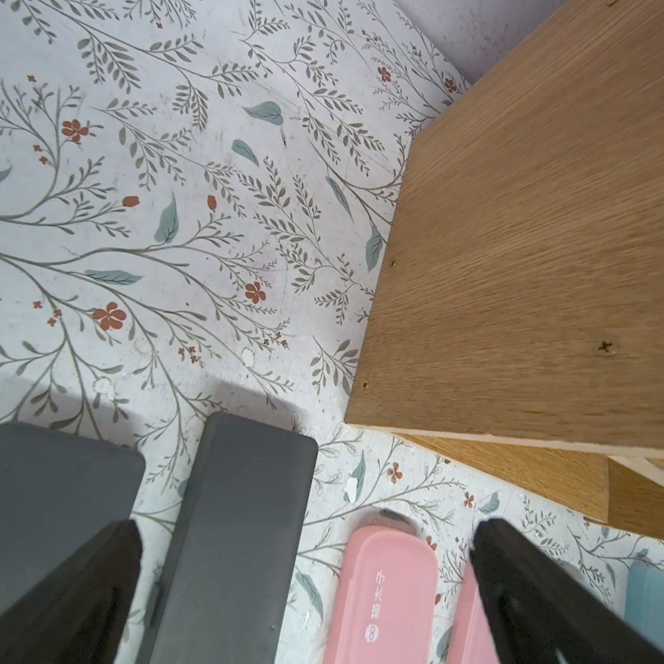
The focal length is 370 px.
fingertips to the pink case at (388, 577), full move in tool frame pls 48mm right; 162mm down; 89mm forward.
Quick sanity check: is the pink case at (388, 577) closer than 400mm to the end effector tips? Yes.
